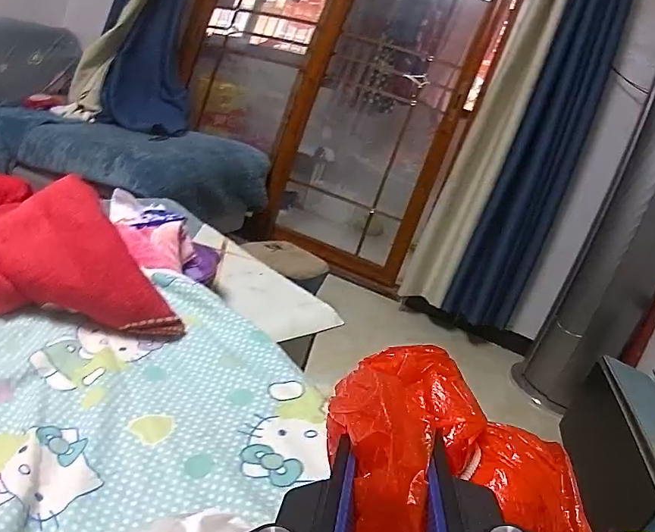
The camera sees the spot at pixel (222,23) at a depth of 245.4 cm.
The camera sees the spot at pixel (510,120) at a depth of 179.9 cm.
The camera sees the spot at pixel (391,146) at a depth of 236.3 cm.
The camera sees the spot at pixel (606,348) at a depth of 164.9 cm.
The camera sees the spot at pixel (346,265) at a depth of 242.7 cm.
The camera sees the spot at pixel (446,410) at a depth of 12.4 cm.
